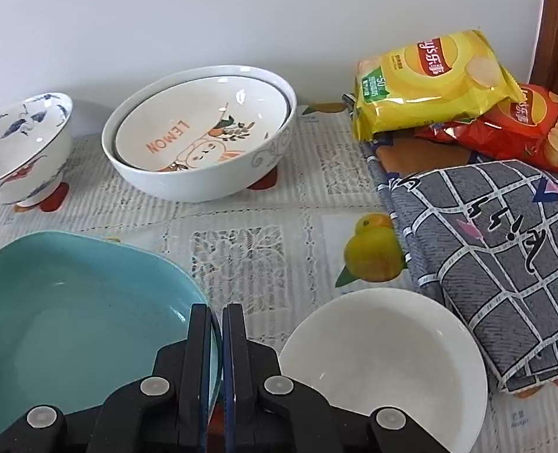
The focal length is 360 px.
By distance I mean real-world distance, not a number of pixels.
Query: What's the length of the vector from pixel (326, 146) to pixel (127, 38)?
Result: 10.8 in
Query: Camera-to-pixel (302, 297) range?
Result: 10.9 in
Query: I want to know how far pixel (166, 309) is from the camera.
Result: 6.0 in
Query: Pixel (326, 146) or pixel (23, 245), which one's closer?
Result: pixel (23, 245)
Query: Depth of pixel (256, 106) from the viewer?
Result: 15.3 in
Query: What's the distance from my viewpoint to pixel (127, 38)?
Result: 14.6 in
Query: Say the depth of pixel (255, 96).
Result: 15.2 in
